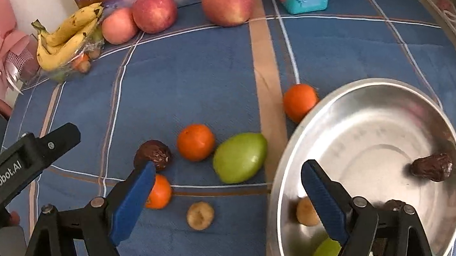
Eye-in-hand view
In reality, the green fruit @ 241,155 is 50 mm wide.
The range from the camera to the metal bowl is 165 mm.
